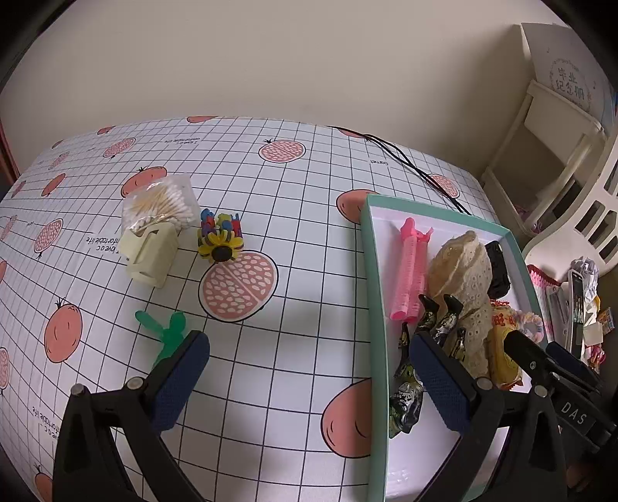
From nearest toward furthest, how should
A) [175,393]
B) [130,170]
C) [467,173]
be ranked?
[175,393]
[130,170]
[467,173]

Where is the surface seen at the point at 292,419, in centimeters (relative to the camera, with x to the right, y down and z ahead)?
(-1.1, 10.6, 13.9)

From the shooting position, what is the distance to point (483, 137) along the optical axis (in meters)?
0.36

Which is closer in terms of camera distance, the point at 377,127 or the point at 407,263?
the point at 407,263

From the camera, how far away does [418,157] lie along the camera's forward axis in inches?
14.35

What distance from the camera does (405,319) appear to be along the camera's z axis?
0.17m

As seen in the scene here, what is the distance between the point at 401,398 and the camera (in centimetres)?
12.8

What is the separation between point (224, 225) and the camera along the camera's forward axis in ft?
0.58

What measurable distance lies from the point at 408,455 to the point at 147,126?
630 millimetres

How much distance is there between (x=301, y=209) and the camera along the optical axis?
24.7cm

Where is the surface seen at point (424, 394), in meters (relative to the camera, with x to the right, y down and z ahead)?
(0.095, 0.104, 0.154)

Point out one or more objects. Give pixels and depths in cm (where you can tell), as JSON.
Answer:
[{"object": "pink hair roller", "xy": [408, 278], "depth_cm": 18.4}, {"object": "black cable", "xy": [406, 158]}, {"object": "cream clip", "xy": [151, 251], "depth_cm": 16.3}, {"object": "cotton swab bag", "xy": [158, 209], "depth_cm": 19.2}, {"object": "teal-rimmed white tray", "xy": [374, 309], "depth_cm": 17.9}, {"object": "sunflower toy", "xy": [220, 238], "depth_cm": 17.5}]

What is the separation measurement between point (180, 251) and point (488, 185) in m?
0.61

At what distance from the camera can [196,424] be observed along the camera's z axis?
12.6cm

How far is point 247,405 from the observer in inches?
5.53

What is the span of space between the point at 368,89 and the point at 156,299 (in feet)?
1.58

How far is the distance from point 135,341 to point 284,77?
0.48 metres

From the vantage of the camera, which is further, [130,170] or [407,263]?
[130,170]
